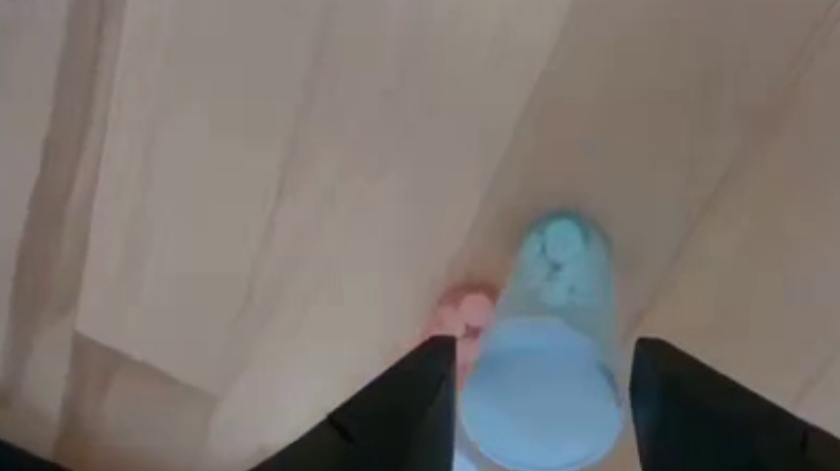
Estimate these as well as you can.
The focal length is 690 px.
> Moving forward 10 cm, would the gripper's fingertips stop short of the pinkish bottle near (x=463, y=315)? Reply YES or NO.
NO
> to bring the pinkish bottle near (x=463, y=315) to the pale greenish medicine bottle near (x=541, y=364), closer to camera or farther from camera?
closer
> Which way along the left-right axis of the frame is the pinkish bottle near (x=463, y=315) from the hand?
left
